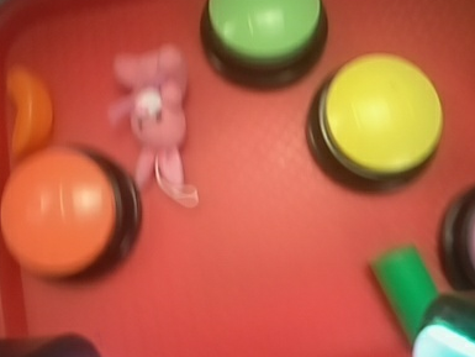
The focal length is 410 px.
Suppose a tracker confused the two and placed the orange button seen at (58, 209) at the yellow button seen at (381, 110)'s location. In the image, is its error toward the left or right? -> right
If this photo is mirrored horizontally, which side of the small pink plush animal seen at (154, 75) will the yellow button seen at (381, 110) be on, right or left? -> left
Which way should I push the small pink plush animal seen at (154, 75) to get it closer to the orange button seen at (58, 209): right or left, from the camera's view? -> left
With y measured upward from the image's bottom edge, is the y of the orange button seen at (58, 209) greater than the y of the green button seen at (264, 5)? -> no
